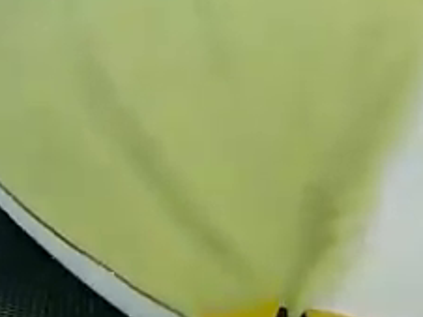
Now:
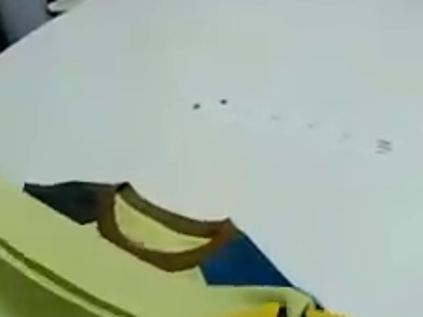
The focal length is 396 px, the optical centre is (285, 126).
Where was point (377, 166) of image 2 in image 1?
out of view
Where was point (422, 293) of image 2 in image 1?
out of view
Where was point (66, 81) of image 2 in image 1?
out of view
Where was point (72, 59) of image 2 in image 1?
out of view
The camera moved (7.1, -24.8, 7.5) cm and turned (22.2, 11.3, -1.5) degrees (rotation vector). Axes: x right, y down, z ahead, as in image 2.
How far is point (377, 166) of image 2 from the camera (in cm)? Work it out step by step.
Same point in image 1: out of view, so can't triangulate
Depth by eye: about 40.5 cm
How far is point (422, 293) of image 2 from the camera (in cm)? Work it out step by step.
Same point in image 1: out of view, so can't triangulate
Depth by eye: about 28.9 cm
